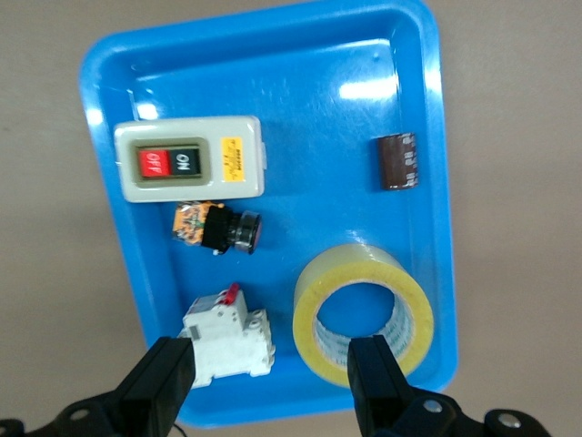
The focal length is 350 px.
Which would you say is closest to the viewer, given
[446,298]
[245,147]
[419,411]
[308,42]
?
[419,411]

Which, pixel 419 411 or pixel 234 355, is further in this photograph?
pixel 234 355

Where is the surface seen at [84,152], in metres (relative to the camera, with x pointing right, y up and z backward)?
(-0.176, 0.059, -0.293)

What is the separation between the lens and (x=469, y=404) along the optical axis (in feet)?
1.150

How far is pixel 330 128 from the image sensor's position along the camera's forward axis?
29.0 cm

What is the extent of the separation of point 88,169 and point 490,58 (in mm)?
343

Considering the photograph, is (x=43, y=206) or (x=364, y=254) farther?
(x=43, y=206)

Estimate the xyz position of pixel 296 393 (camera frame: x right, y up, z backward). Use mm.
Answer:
(2, -157, -321)

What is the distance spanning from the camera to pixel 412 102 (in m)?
0.274

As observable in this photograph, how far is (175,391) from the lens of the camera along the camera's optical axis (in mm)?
119

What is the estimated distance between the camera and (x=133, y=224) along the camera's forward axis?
27.6cm

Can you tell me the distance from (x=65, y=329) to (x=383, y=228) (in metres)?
0.309

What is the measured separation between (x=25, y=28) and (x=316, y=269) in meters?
0.296

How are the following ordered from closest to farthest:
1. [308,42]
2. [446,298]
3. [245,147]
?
1. [245,147]
2. [308,42]
3. [446,298]

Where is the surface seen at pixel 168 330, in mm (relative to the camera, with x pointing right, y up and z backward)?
(-108, -93, -304)

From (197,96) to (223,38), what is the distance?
0.050 m

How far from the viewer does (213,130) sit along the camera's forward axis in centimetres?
24.0

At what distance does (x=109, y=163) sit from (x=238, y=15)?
0.471 ft

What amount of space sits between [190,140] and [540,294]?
1.099 feet

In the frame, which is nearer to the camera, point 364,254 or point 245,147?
point 245,147

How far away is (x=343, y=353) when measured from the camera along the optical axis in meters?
0.306

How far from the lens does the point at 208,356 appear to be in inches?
11.65

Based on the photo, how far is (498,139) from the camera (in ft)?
0.964
